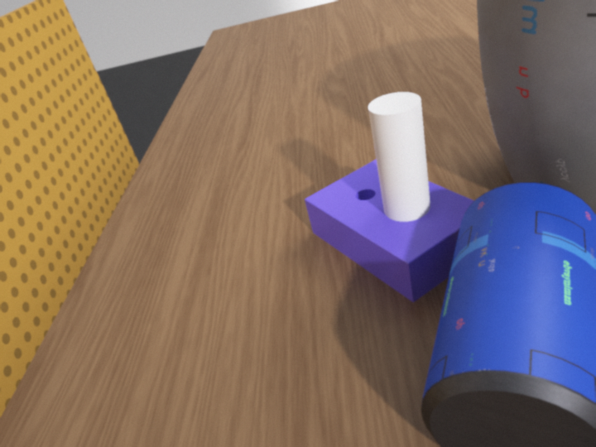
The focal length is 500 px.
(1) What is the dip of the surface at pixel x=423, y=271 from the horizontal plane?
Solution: 90°.
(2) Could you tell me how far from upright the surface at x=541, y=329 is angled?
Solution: 80°.
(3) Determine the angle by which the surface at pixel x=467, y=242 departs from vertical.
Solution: 41°.
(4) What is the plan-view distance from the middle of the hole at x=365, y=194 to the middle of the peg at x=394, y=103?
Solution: 3.3 centimeters.
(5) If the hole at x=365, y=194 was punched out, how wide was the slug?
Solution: 1.3 centimeters.
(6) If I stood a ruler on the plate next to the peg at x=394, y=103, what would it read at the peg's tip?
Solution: 6.9 centimeters.
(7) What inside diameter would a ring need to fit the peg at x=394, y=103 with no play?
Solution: 2.8 centimeters.
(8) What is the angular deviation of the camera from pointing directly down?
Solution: 56°.
